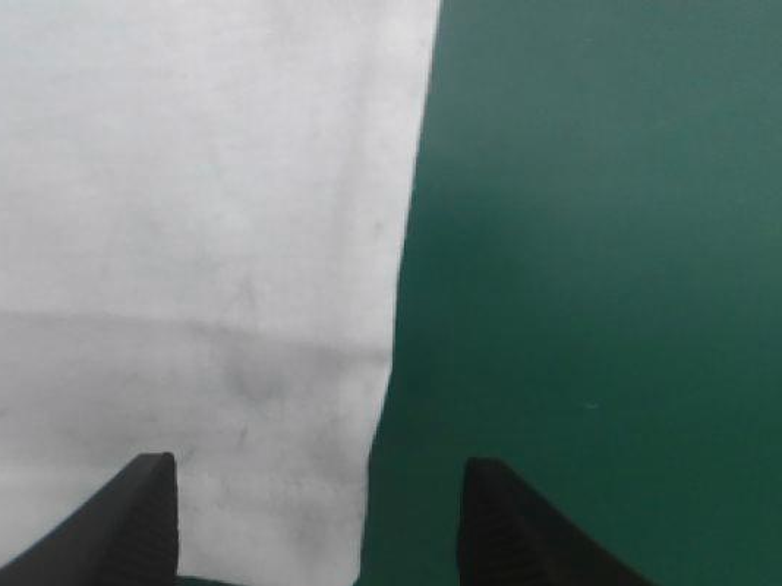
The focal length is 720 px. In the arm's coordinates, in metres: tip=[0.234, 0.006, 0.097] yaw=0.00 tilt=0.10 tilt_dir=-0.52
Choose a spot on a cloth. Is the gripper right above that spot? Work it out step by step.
Cloth: pixel (126, 211)
Going straight down, the gripper lands at: (309, 436)
Gap right in the picture ≈ -0.031 m
Gap up in the picture ≈ 0.046 m
Picture right, in the arm's axes = (cos(yaw), sin(yaw)) = (cos(0.00), sin(0.00)) = (1.000, 0.000)
Picture up, in the arm's axes = (-sin(yaw), cos(yaw)) = (0.000, 1.000)
Move = gap right × picture right + gap up × picture up = -0.031 × (1.000, 0.000) + 0.046 × (0.000, 1.000) = (-0.031, 0.046) m
New position = tip + move = (0.234, 0.006) + (-0.031, 0.046) = (0.203, 0.052) m
Distance to move = √((-0.031)² + 0.046²) = 0.055 m
Lined up (within 0.02 m)? 0.055 ≥ 0.02, so no
